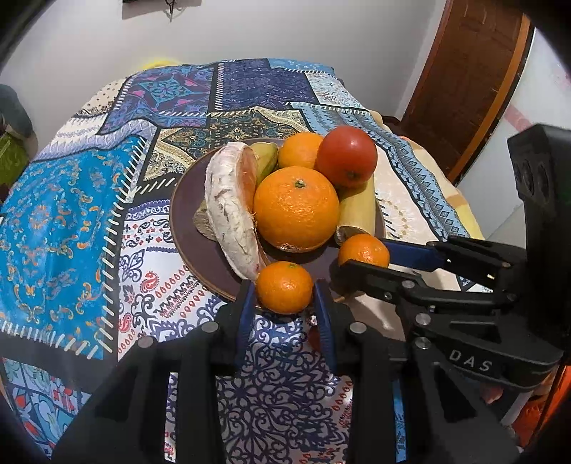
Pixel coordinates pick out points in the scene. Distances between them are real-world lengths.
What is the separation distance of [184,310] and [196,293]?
1.5cm

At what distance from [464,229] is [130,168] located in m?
0.448

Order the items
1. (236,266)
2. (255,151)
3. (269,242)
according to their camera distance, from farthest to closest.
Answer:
1. (255,151)
2. (269,242)
3. (236,266)

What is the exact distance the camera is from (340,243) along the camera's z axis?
18.2 centimetres

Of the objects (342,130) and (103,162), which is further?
(103,162)

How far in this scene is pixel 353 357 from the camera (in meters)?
0.066

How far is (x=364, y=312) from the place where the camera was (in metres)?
0.156

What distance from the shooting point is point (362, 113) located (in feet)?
1.348

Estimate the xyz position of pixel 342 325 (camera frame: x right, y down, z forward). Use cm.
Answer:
(2.3, 3.9, 8.2)

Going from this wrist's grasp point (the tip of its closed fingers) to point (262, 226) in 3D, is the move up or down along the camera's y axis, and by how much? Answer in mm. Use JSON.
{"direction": "up", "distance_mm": 38}

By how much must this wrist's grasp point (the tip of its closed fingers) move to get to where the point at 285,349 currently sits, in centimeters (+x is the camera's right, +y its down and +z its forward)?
(0.0, 4.6, 0.3)

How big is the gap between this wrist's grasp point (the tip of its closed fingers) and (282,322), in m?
0.034

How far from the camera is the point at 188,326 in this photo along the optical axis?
12.6 centimetres

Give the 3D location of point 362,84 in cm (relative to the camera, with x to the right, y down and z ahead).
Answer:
(62.2, -118.4, 142.6)

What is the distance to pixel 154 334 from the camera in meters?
0.117

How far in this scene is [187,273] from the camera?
14.9 centimetres

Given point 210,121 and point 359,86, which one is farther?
point 359,86

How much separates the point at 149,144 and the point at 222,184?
0.197 meters

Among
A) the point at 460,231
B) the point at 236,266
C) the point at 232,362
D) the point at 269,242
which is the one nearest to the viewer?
the point at 232,362

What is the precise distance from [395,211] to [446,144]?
1917mm

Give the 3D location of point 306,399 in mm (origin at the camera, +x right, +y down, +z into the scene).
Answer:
(13, 111, 112)

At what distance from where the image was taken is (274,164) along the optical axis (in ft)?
0.674

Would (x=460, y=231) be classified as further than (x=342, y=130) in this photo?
Yes

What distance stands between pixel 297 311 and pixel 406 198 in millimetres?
222

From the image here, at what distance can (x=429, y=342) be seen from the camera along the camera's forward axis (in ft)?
0.199

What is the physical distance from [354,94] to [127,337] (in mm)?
1943

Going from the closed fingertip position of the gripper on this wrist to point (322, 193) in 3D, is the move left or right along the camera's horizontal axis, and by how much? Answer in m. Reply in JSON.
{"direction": "right", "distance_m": 0.026}
